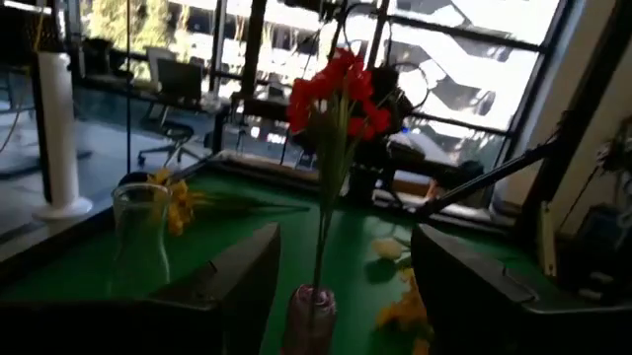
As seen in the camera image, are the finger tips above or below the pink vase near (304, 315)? The finger tips appear above the pink vase near (304, 315) in the camera image.
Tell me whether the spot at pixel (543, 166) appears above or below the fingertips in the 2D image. In the 2D image, the spot at pixel (543, 166) is above the fingertips.
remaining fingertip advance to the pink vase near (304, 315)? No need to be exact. Something like 11 centimetres.
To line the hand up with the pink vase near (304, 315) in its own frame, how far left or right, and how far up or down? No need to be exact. It's 2 centimetres to the left and 14 centimetres down in the gripper's frame.
